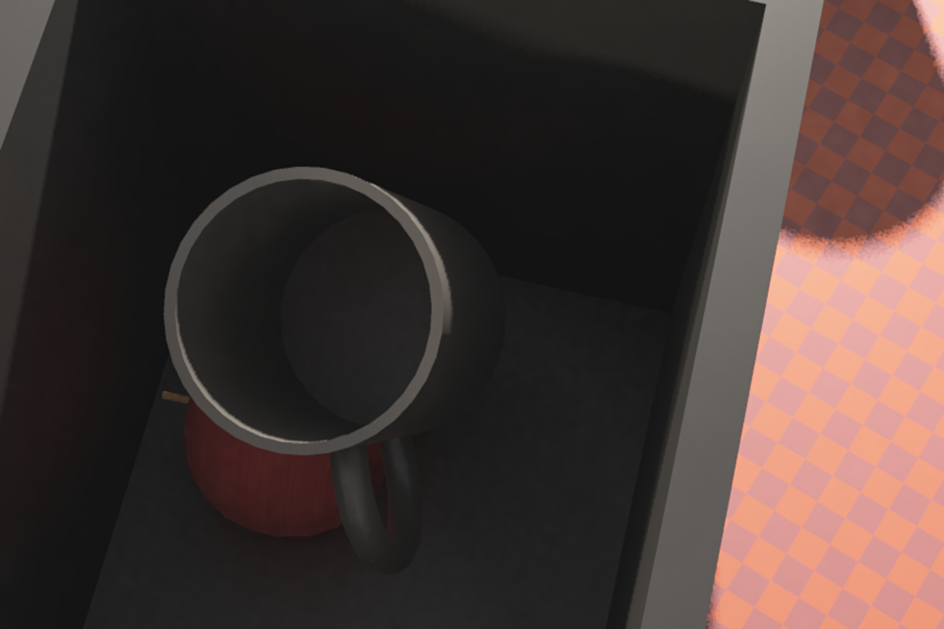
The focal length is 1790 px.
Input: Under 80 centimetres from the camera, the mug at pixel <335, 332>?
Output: Yes.
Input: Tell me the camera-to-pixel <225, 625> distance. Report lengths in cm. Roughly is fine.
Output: 61
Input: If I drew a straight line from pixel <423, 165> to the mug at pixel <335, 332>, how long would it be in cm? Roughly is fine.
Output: 7
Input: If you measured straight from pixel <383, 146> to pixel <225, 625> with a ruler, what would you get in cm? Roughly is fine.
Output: 17
